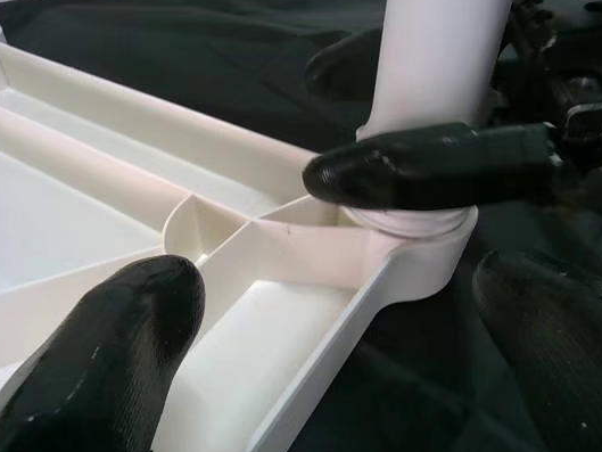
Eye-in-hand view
[request] Which is farther out, the spot at (66,274) or the spot at (396,313)? Tell me briefly.
[reply] The spot at (396,313).
[request] From the camera, how far is the spot at (114,427)? Answer in a sentence.
[reply] It's roughly 6.0 centimetres from the lens.
[request] Give an estimate of the distance between the spot at (504,333) and the spot at (66,274). Tell me briefly.
[reply] About 13.0 centimetres.
[request] Compute the depth of the spot at (57,239) in camera coordinates. Answer in a sentence.
[reply] The spot at (57,239) sits about 20.6 centimetres away.
[request] Based on this photo, what's the distance between the spot at (14,170) and the spot at (57,239)? Answer in a sentence.
[reply] My estimate is 6.8 centimetres.
